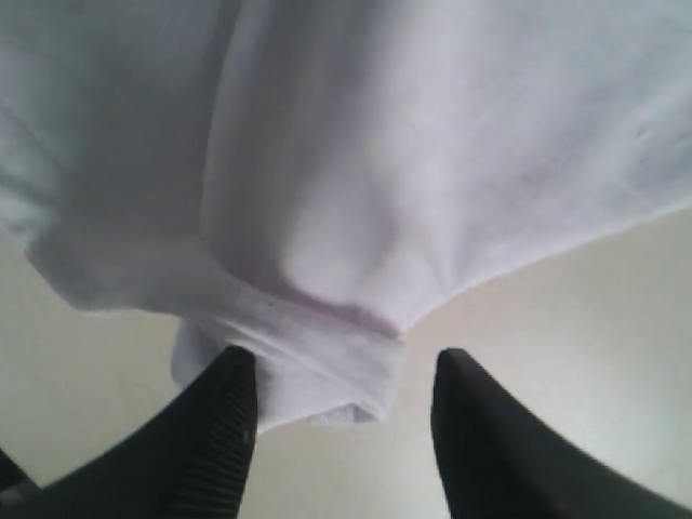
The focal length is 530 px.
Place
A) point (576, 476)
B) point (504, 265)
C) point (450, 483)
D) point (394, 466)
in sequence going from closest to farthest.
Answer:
1. point (576, 476)
2. point (450, 483)
3. point (504, 265)
4. point (394, 466)

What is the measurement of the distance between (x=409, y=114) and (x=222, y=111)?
1.70 inches

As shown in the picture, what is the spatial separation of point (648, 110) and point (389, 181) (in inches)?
2.58

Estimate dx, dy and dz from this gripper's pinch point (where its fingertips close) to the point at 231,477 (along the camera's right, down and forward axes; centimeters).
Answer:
(-2.3, 1.2, -1.8)

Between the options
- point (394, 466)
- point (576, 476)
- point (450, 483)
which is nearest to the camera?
point (576, 476)

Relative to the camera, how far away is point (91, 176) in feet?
0.428

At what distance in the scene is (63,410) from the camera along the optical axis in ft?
0.572

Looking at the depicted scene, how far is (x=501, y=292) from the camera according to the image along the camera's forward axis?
161 mm

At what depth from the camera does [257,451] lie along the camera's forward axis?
0.613 feet

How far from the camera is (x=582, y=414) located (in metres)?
0.185

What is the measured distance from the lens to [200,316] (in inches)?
5.43

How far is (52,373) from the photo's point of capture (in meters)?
0.168

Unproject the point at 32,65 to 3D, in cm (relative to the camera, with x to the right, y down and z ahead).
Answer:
(-7.0, -3.9, 12.1)

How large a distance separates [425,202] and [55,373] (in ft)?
0.415

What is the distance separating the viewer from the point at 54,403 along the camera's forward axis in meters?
0.173

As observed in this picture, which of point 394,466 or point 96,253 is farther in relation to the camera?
point 394,466

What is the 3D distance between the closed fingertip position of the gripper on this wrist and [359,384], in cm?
3.3

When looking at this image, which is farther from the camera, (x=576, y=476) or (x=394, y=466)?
(x=394, y=466)

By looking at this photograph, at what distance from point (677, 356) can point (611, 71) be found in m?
0.102

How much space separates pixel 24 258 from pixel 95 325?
0.090 ft

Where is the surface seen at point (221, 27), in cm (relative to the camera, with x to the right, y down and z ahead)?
(-2.7, -4.6, 11.8)

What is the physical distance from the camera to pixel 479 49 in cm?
12.0

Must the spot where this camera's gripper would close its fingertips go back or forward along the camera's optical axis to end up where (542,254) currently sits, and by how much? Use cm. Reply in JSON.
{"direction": "forward", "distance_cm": 2.7}

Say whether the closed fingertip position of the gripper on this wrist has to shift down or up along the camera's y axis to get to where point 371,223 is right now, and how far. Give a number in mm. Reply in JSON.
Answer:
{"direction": "up", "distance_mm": 38}

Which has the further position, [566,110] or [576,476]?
[566,110]

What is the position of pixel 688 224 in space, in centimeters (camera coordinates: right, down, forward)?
(9.8, -0.4, 15.4)

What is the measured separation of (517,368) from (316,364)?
0.072 metres
